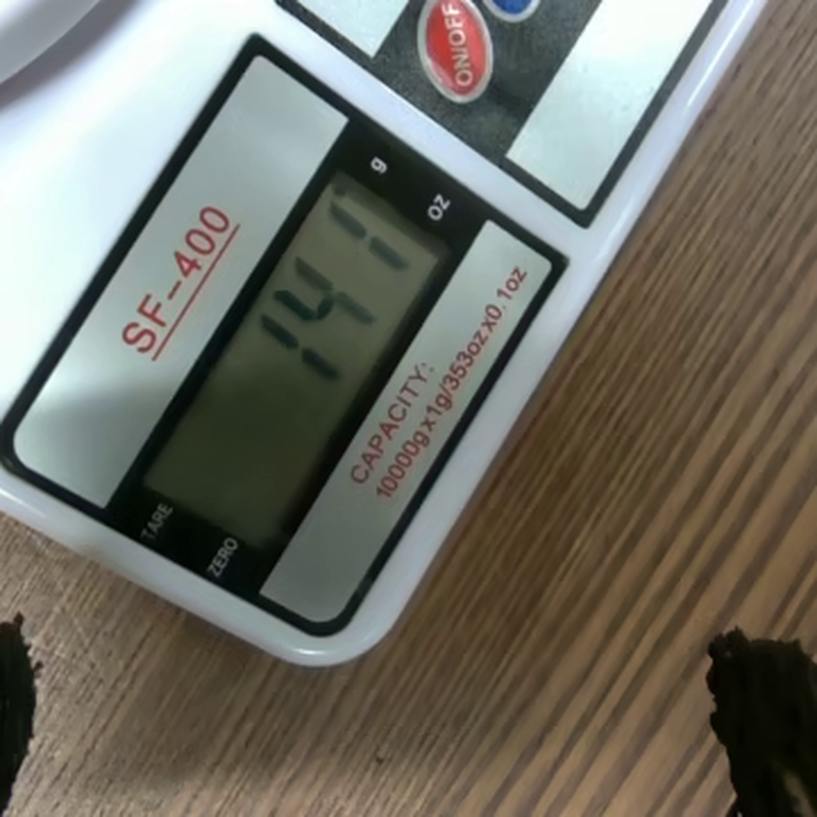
Can you confirm whether the display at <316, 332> is narrower than 4 centimetres?
A: Yes B: No
Answer: A
which direction does the display need to be dragged to reach the scale at <191, 293>, right or left?
A: left B: right
Answer: A
